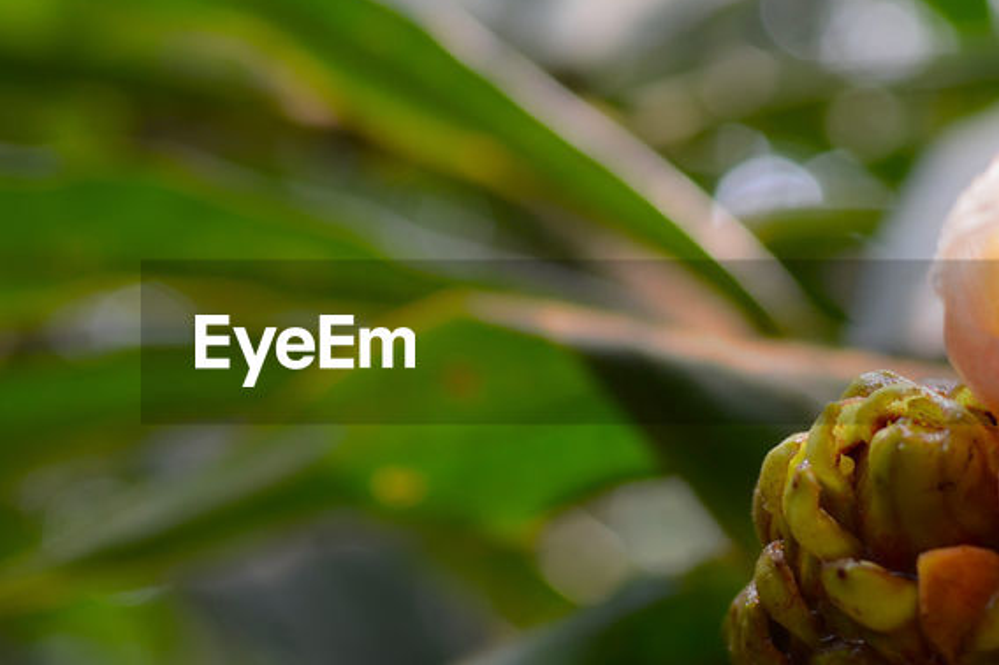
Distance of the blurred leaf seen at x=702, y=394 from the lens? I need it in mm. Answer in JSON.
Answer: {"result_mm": 244}
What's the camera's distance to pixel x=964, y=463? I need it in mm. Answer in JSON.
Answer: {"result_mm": 178}
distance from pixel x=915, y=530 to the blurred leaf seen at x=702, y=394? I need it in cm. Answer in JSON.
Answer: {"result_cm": 6.6}
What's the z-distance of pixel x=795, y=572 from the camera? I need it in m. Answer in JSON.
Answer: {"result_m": 0.186}
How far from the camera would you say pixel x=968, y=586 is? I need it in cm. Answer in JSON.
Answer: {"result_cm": 17.6}
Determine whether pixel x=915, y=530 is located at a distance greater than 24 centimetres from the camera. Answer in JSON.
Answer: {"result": false}
